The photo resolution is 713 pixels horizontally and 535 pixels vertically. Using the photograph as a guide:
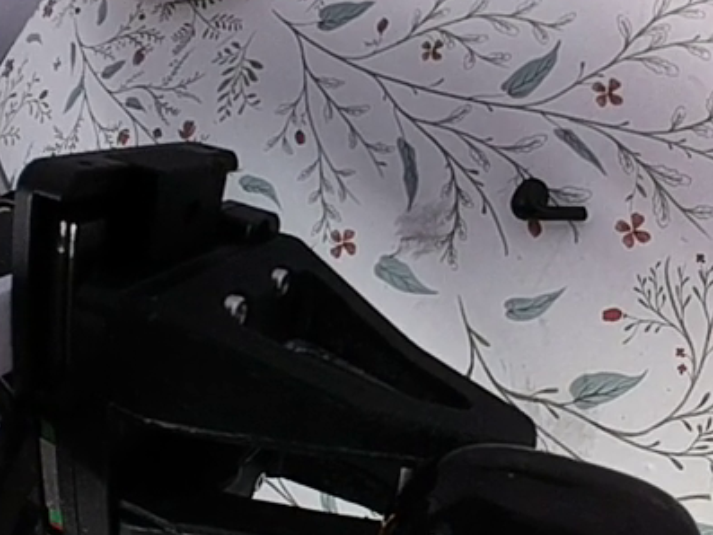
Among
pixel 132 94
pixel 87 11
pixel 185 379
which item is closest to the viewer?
pixel 185 379

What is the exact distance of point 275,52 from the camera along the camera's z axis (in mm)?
326

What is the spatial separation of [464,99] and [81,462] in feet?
0.742

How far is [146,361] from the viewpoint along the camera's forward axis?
0.324ft

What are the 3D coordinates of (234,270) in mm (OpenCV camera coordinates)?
(-25, 0, 123)

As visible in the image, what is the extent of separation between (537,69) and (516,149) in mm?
40

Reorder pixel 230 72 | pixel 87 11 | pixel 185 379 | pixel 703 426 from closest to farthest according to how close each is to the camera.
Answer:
1. pixel 185 379
2. pixel 703 426
3. pixel 230 72
4. pixel 87 11

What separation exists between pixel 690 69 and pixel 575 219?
0.087 m

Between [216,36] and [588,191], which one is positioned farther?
[216,36]

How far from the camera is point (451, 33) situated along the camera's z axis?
0.281m

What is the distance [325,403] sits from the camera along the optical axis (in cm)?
10.2

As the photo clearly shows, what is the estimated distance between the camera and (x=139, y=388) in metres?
0.099

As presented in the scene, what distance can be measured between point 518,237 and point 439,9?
0.123 metres

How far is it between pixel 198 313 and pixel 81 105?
36.2 cm

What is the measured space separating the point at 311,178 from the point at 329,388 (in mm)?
212

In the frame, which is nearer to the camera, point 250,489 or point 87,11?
point 250,489

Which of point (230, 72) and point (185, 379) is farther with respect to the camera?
point (230, 72)

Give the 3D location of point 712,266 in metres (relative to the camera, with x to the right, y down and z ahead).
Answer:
(0.142, -0.002, 0.217)

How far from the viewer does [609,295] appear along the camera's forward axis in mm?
235

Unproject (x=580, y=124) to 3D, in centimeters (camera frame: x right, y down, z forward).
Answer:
(9.6, -6.3, 24.8)

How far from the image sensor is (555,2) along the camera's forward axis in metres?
0.259

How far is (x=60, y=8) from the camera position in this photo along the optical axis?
43.5 centimetres

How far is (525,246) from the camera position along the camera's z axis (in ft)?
0.829
